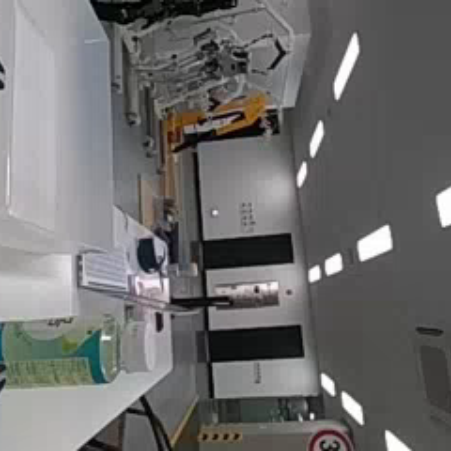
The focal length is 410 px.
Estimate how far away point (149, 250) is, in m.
1.468
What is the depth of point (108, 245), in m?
0.562
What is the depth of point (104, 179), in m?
0.581
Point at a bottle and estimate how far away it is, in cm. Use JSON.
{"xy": [64, 352], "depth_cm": 31.5}
